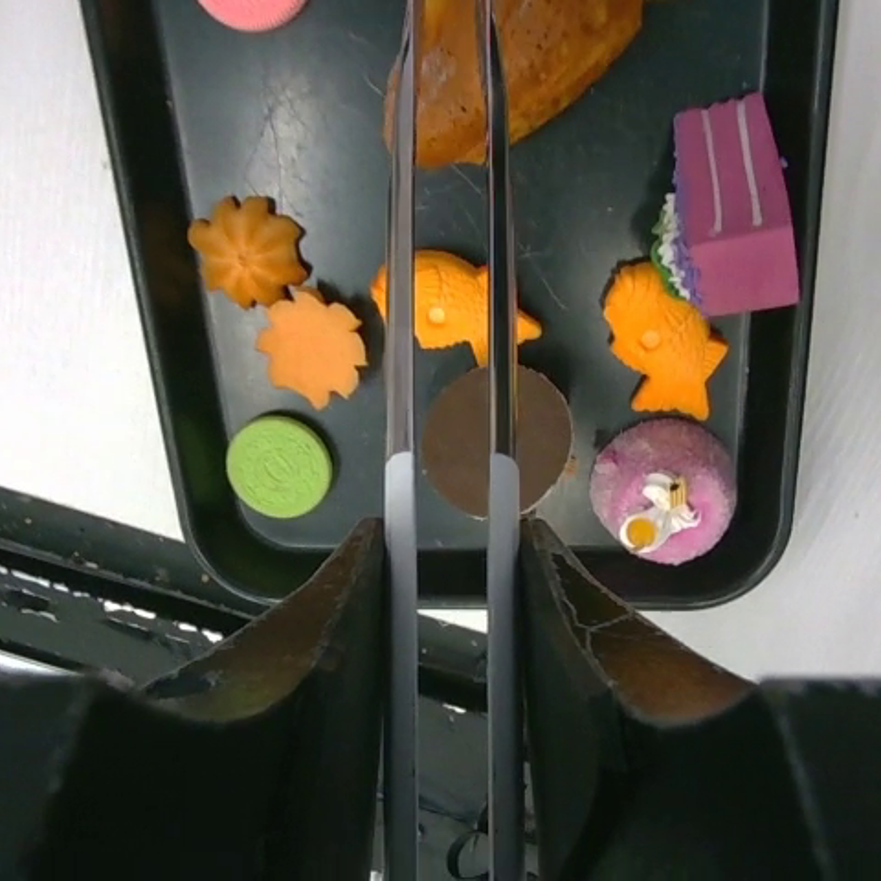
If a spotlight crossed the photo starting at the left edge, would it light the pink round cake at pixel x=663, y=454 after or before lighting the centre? after
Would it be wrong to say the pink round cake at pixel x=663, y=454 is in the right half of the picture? no
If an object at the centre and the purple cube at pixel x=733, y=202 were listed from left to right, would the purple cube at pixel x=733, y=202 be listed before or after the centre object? after
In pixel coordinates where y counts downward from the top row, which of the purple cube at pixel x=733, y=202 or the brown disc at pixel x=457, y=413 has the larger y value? the brown disc
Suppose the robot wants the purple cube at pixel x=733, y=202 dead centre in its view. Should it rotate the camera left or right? right
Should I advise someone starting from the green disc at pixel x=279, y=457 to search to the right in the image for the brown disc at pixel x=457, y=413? yes
